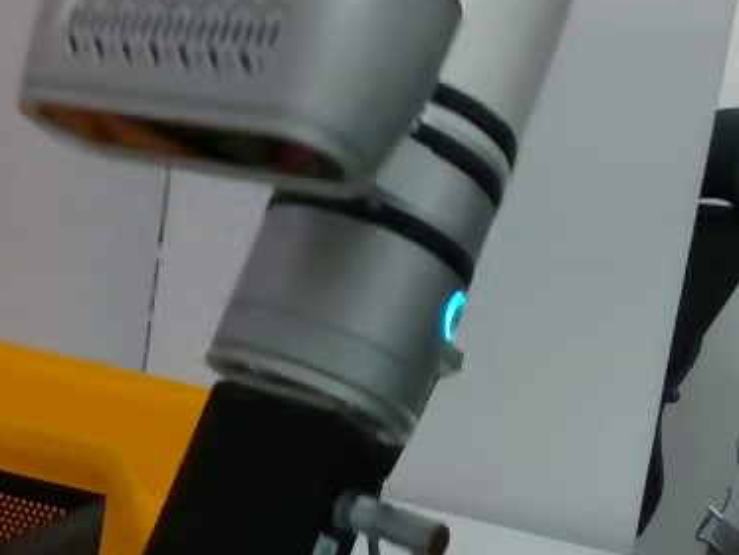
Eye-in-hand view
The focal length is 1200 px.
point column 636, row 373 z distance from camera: 34 inches
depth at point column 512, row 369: 35 inches
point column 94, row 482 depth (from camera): 18 inches
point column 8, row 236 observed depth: 30 inches
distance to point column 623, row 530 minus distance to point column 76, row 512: 18 inches
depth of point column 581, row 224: 34 inches
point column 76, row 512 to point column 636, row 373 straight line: 21 inches
